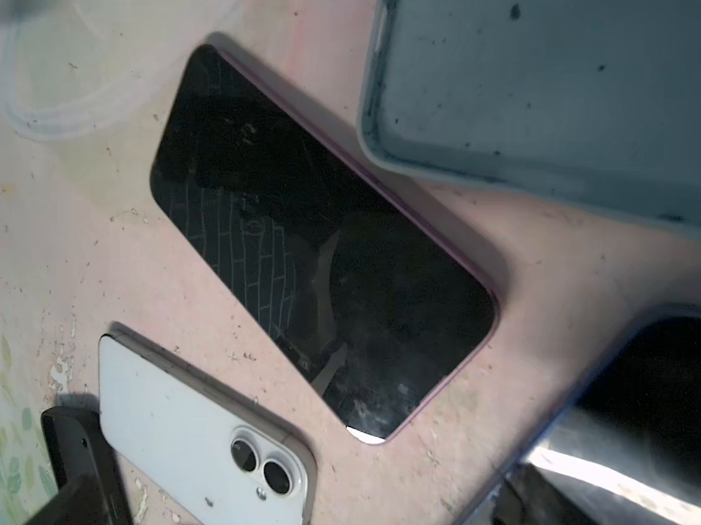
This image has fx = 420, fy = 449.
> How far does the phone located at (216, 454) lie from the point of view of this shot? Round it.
20cm
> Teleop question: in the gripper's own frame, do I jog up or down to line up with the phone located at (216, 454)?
down
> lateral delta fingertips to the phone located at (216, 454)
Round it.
4cm to the left
